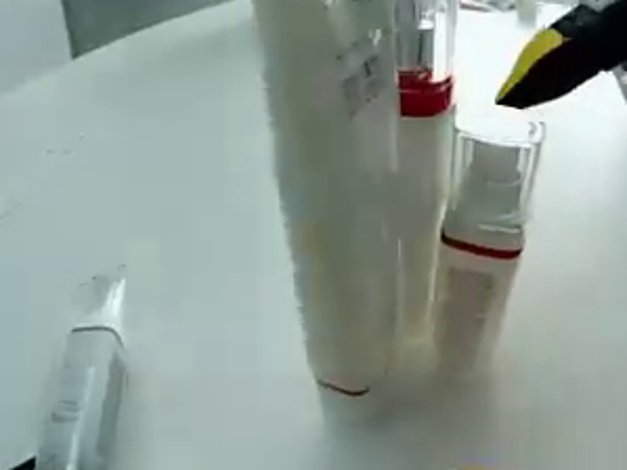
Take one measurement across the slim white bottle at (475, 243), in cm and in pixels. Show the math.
Physical size ≈ 2.8 cm
Endpoints: (441, 238), (522, 252)
Apparent size = sqrt((522 - 441)^2 + (252 - 238)^2) = 82 px
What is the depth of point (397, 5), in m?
0.12
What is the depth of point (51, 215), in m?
0.31
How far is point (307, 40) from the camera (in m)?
0.07
